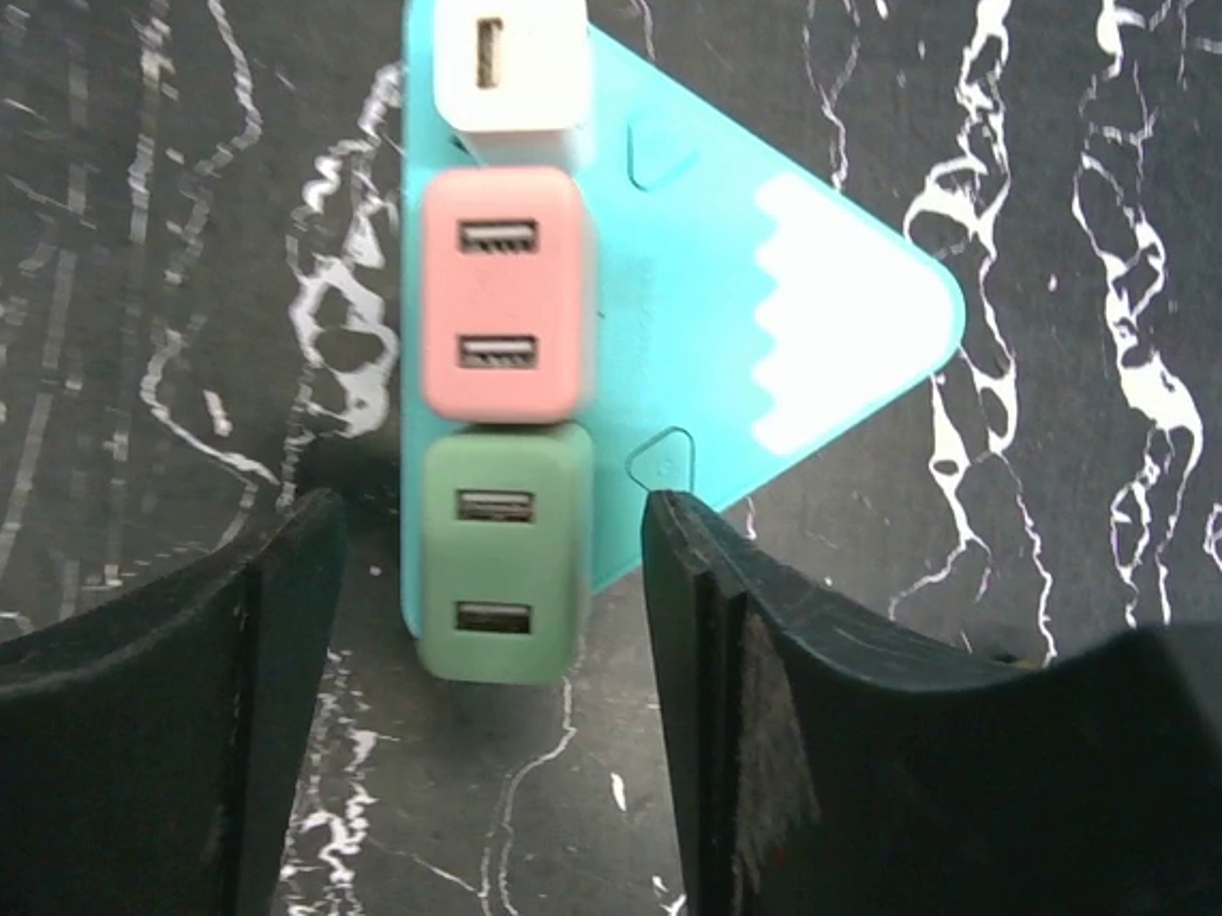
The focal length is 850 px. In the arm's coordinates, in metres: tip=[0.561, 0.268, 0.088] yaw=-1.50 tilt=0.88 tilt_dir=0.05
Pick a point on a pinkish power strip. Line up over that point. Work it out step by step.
Pinkish power strip: pixel (506, 300)
Going straight down, the gripper lands at: (493, 505)
Offset right in the image ≈ 0.003 m
Offset up in the image ≈ 0.036 m
Image right, in the arm's axes = (cos(yaw), sin(yaw)) = (cos(-1.50), sin(-1.50)) = (0.071, -0.997)
Image up, in the arm's axes = (-sin(yaw), cos(yaw)) = (0.997, 0.071)
Move = offset right × image right + offset up × image up = 0.003 × (0.071, -0.997) + 0.036 × (0.997, 0.071) = (0.036, 0.000) m
New position = tip + move = (0.561, 0.268) + (0.036, 0.000) = (0.597, 0.268) m
Length of the move = √(0.036² + 0.000²) = 0.036 m
Lined up before moving (within 0.02 m)? 0.036 ≥ 0.02, so no
